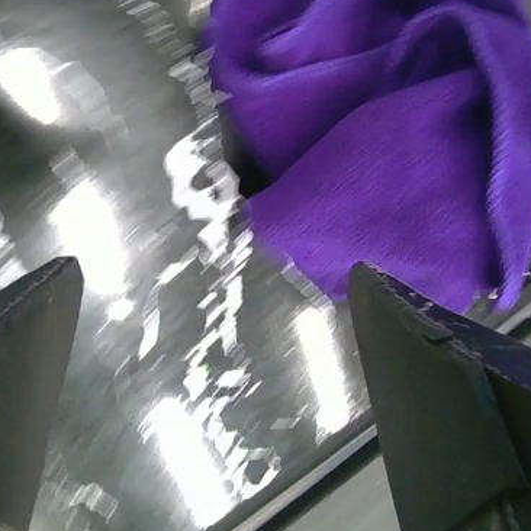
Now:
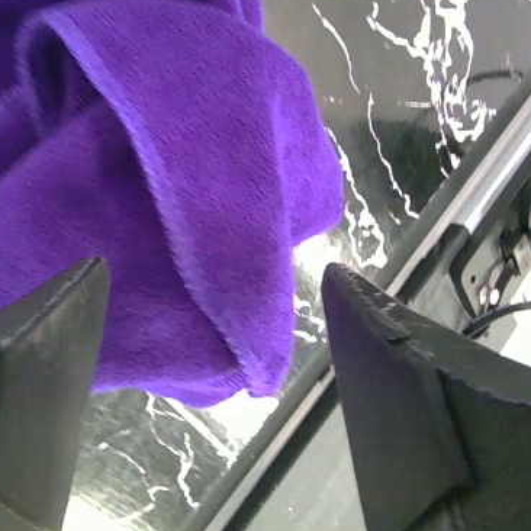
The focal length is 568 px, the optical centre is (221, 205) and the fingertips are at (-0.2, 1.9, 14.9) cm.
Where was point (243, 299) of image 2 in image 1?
[517, 232]
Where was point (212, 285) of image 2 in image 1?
[505, 213]
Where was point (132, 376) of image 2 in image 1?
[418, 259]
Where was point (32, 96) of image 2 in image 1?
[396, 58]
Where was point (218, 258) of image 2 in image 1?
[509, 197]
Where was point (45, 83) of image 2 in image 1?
[411, 52]
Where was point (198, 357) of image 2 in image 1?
[466, 263]
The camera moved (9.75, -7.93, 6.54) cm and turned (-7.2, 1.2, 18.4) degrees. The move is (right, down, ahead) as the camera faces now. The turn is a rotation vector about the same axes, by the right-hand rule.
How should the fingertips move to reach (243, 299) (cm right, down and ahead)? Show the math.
Same point in image 1: (517, 232)
Lens distortion: small
Without the rotation = (517, 232) rotated by (7.2, -1.2, -18.4) degrees = (488, 69)
Shift in x = 488 - 243 = 245 px
Pixels from centre = 488 - 221 = 267 px
Depth = (focal length * move right - pixels from centre * move ahead) / shift = (568 * 9.75 - 267 * 6.54) / 245 = (5538 - 1746.18) / 245 = 3791.82 / 245 = 15.5 cm
Right of the camera = (x - centre x) * depth / focal length = (243 - 221) * 15.5 / 568 = 0.6 cm
Down from the camera = (y - centre y) * depth / focal length = (299 - 205) * 15.5 / 568 = 2.6 cm
Offset = (right, down, depth) - fingertips = (0.6, 2.6, 15.5) - (-0.2, 1.9, 14.9) = (0.8, 0.7, 0.6) cm
Would closing now pinch that exact spot? yes
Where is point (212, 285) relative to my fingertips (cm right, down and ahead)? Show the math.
Same point in image 1: (505, 213)
Lens distortion: small
Without the rotation = (505, 213) rotated by (7.2, -1.2, -18.4) degrees = (471, 54)
Shift in x = 471 - 212 = 259 px
Pixels from centre = 471 - 221 = 250 px
Depth = (focal length * move right - pixels from centre * move ahead) / shift = (568 * 9.75 - 250 * 6.54) / 259 = (5538 - 1635) / 259 = 3903 / 259 = 15.1 cm
Right of the camera = (x - centre x) * depth / focal length = (212 - 221) * 15.1 / 568 = -0.2 cm
Down from the camera = (y - centre y) * depth / focal length = (285 - 205) * 15.1 / 568 = 2.1 cm
Offset = (right, down, depth) - fingertips = (-0.2, 2.1, 15.1) - (-0.2, 1.9, 14.9) = (0.0, 0.2, 0.2) cm
Would closing now pinch that exact spot? yes
